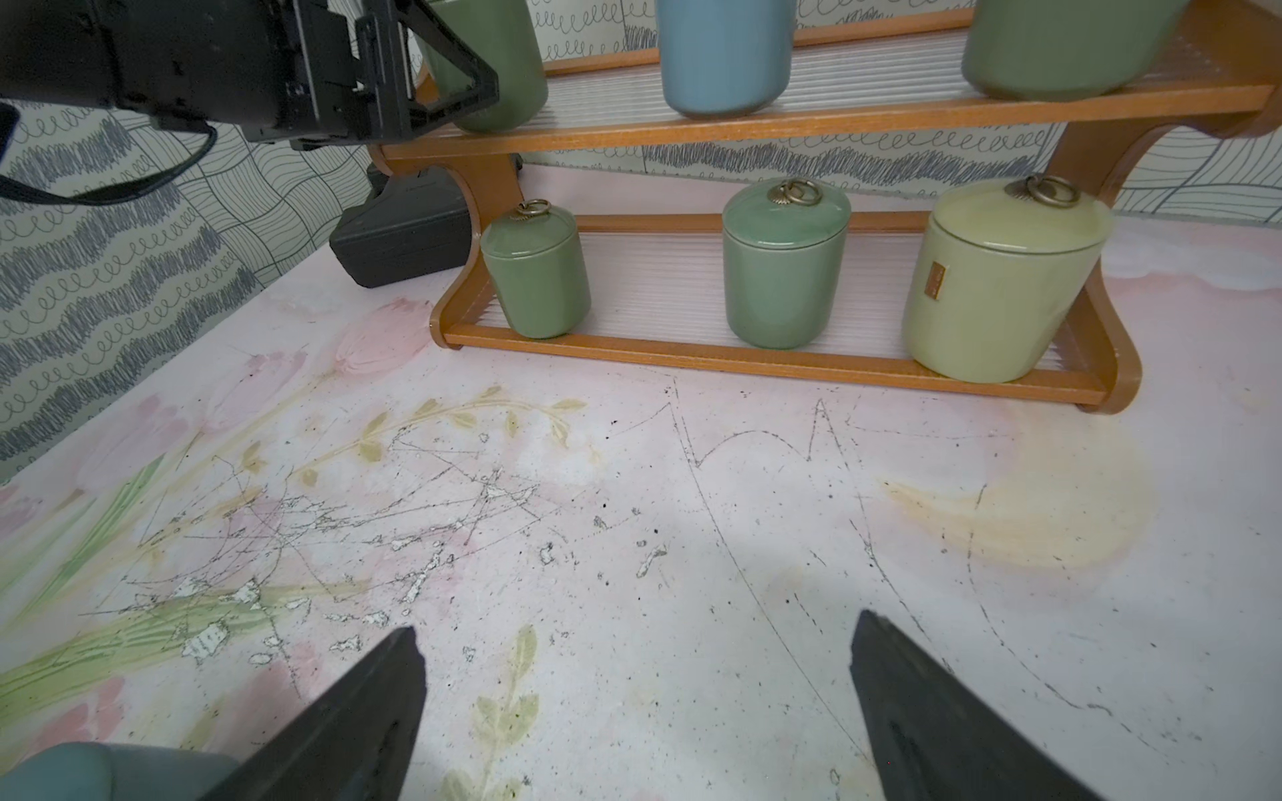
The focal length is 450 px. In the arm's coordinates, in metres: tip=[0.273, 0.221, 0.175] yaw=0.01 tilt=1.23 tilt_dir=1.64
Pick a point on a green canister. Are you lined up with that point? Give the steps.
Green canister: pixel (531, 248)
Going straight down, the gripper lands at: (691, 759)
Gap right in the picture ≈ -0.086 m
Gap up in the picture ≈ 0.260 m
Picture right, in the arm's axes = (cos(yaw), sin(yaw)) = (cos(0.01), sin(0.01)) = (1.000, 0.010)
Picture up, in the arm's axes = (-sin(yaw), cos(yaw)) = (-0.010, 1.000)
Move = gap right · picture right + gap up · picture up = -0.086 · (1.000, 0.010) + 0.260 · (-0.010, 1.000) = (-0.089, 0.259) m
Target = tip + move = (0.273, 0.221) + (-0.089, 0.259) = (0.184, 0.480) m
Distance to move = √((-0.089)² + 0.259²) = 0.274 m
Lined up (within 0.02 m)? 0.274 ≥ 0.02, so no
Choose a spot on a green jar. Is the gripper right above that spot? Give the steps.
Green jar: pixel (785, 221)
Going straight down, the gripper lands at: (691, 759)
Gap right in the picture ≈ 0.083 m
Gap up in the picture ≈ 0.231 m
Picture right, in the arm's axes = (cos(yaw), sin(yaw)) = (cos(0.01), sin(0.01)) = (1.000, 0.010)
Picture up, in the arm's axes = (-sin(yaw), cos(yaw)) = (-0.010, 1.000)
Move = gap right · picture right + gap up · picture up = 0.083 · (1.000, 0.010) + 0.231 · (-0.010, 1.000) = (0.081, 0.232) m
Target = tip + move = (0.273, 0.221) + (0.081, 0.232) = (0.354, 0.453) m
Distance to move = √(0.081² + 0.232²) = 0.246 m
Lined up (within 0.02 m)? 0.246 ≥ 0.02, so no
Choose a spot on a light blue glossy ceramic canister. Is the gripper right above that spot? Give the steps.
Light blue glossy ceramic canister: pixel (723, 40)
Going straight down, the gripper lands at: (691, 759)
Gap right in the picture ≈ 0.049 m
Gap up in the picture ≈ 0.248 m
Picture right, in the arm's axes = (cos(yaw), sin(yaw)) = (cos(0.01), sin(0.01)) = (1.000, 0.010)
Picture up, in the arm's axes = (-sin(yaw), cos(yaw)) = (-0.010, 1.000)
Move = gap right · picture right + gap up · picture up = 0.049 · (1.000, 0.010) + 0.248 · (-0.010, 1.000) = (0.047, 0.248) m
Target = tip + move = (0.273, 0.221) + (0.047, 0.248) = (0.320, 0.469) m
Distance to move = √(0.047² + 0.248²) = 0.252 m
Lined up (within 0.02 m)? 0.252 ≥ 0.02, so no
